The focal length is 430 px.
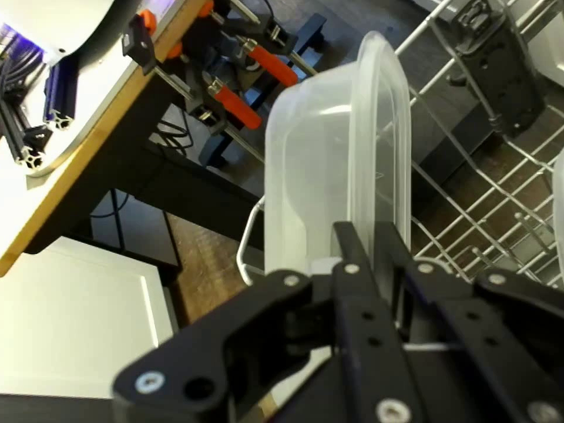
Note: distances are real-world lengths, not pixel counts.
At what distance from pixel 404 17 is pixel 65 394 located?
148.2 centimetres

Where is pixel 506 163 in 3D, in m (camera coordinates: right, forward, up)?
(0.533, 1.016, 0.114)

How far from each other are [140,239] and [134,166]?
1.016 metres

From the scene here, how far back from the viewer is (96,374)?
1.038 m

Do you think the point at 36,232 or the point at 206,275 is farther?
the point at 206,275

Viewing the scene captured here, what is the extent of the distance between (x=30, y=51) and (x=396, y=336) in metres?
0.655

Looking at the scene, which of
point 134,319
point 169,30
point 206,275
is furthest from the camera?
point 206,275

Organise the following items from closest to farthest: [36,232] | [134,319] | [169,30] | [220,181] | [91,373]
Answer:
[169,30], [36,232], [220,181], [91,373], [134,319]

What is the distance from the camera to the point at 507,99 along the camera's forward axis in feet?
1.298

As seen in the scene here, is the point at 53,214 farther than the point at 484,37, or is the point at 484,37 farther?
the point at 53,214

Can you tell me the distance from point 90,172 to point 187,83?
0.171 meters

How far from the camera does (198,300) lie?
1.502 meters

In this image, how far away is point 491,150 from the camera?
3.443 feet

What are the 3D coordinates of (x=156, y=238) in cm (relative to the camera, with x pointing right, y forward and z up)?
(-47.6, 164.3, -10.4)

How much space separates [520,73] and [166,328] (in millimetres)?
1208

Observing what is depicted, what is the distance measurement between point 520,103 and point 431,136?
0.864 meters

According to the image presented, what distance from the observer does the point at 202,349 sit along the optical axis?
9.5 cm

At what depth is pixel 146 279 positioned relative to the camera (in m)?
1.427

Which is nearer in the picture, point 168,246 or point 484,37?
point 484,37

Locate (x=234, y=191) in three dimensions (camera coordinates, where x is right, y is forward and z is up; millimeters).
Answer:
(-81, 733, 34)

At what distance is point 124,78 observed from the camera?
1.621ft

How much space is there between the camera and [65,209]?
56.0cm

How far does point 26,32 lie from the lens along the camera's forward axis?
512 mm
